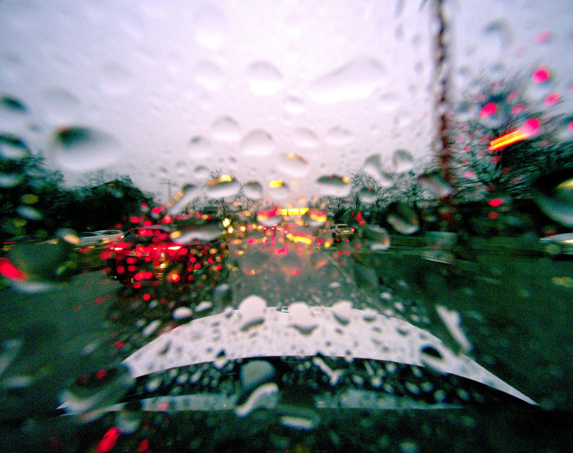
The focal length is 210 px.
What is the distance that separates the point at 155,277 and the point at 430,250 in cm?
699

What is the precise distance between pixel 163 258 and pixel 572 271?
10.8 metres

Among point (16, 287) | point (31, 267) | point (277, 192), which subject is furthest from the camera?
point (277, 192)

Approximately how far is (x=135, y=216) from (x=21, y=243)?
21.4m

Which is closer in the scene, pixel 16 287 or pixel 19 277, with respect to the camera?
pixel 16 287

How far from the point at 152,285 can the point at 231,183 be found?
31.5 meters

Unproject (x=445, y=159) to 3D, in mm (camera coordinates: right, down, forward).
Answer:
(4281, -1786, 5903)

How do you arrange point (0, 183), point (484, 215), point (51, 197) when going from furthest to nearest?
point (51, 197) > point (0, 183) > point (484, 215)

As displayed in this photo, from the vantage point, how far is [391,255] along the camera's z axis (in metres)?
9.69

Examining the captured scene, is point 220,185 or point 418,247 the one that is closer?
point 418,247

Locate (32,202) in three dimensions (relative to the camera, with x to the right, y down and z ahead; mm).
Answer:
(-31328, -2677, 26043)

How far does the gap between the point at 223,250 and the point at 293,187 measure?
215ft

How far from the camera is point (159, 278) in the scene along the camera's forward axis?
14.4 feet

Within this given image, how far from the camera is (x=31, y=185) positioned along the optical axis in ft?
93.7

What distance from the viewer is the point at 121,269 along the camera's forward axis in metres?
4.26

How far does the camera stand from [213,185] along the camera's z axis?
3458cm

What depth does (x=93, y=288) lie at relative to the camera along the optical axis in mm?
4188

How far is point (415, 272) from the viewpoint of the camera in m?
6.44

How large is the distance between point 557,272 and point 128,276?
35.6 ft

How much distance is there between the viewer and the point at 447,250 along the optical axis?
5.75 meters

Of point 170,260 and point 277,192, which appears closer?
point 170,260

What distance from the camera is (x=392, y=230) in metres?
26.4

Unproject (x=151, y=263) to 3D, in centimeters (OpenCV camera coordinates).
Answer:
(-284, 77, 436)
